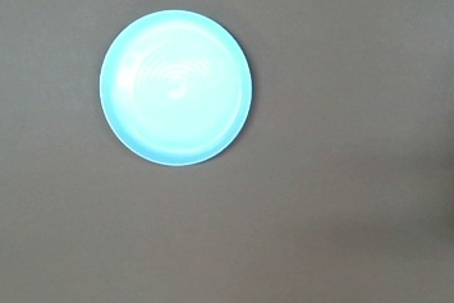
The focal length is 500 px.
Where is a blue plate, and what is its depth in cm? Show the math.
Pixel: (175, 74)
Edge pixels: (175, 10), (175, 165)
Apparent size = 165 − 10 = 155 px
Real size ≈ 18.6 cm
Distance = focal length × real size ÷ apparent size = 500 × 18.6 ÷ 155 = 60.0 cm
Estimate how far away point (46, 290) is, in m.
0.67
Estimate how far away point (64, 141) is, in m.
0.63
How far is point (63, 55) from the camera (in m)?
0.61
